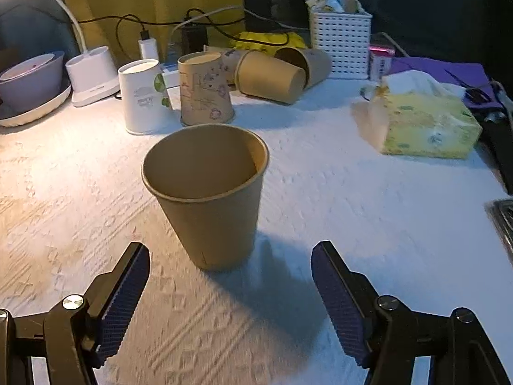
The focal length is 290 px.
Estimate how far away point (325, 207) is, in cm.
23.0
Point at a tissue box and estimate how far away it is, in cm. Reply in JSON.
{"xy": [412, 122], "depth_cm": 24.2}
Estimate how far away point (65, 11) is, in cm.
37.4
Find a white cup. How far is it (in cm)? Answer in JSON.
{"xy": [147, 112], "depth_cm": 33.9}
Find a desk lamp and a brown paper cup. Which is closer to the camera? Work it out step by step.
Desk lamp: at (94, 75), depth ≈ 46.8 cm
Brown paper cup: at (204, 91), depth ≈ 32.2 cm
Depths: 32.2 < 46.8
Closer to the camera: brown paper cup
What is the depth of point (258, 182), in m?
0.146
